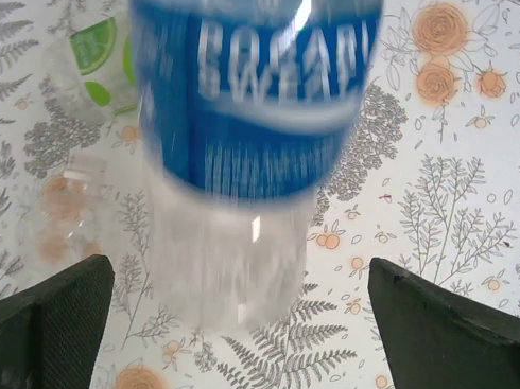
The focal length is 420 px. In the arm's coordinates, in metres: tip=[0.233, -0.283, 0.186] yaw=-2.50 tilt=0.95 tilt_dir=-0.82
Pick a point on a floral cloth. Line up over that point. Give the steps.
Floral cloth: at (454, 186)
Where the gripper would land: (276, 254)
Gap right in the picture ≈ 0.132 m
Gap up in the picture ≈ 0.050 m
Picture right, in the arm's axes = (cos(yaw), sin(yaw)) = (cos(-2.50), sin(-2.50)) = (-0.801, -0.598)
Picture up, in the arm's axes = (-sin(yaw), cos(yaw)) = (0.598, -0.801)
Move = gap right × picture right + gap up × picture up = 0.132 × (-0.801, -0.598) + 0.050 × (0.598, -0.801) = (-0.076, -0.119) m
New position = tip + move = (0.233, -0.283) + (-0.076, -0.119) = (0.157, -0.402) m
Length of the move = √((-0.076)² + (-0.119)²) = 0.141 m
Already lined up (within 0.02 m)? 0.141 ≥ 0.02, so no
